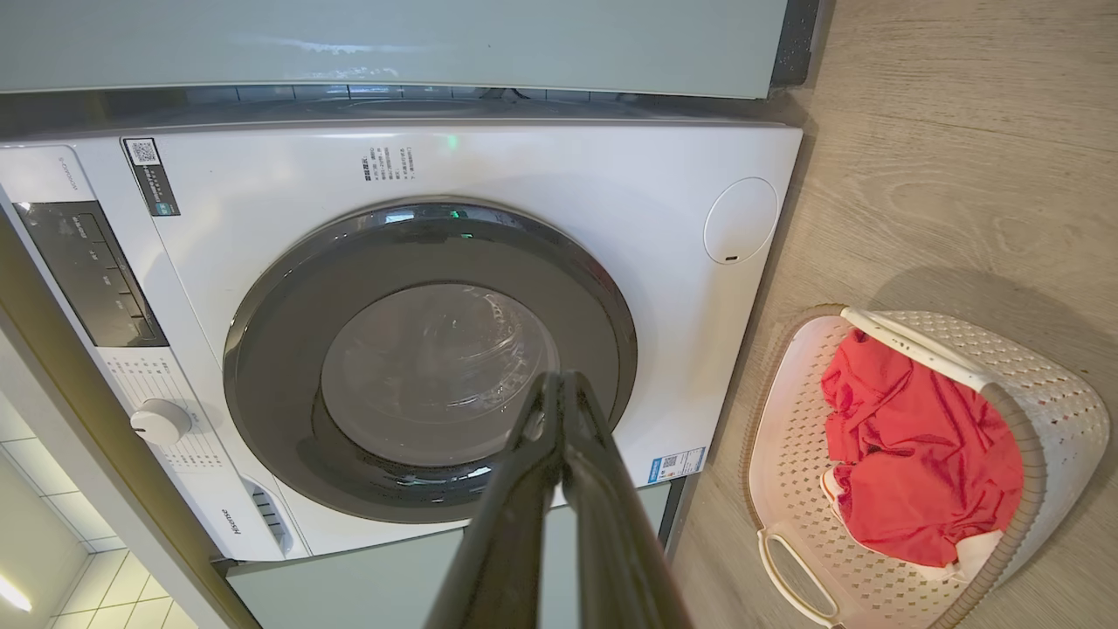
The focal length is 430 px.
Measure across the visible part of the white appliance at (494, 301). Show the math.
Actual size ≈ 80.9 cm
Opposite edges: (94, 356), (763, 265)
Apparent size = sqrt((763 - 94)^2 + (356 - 265)^2) = 675 px
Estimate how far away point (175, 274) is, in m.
0.422
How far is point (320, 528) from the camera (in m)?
0.628
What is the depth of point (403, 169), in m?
0.425
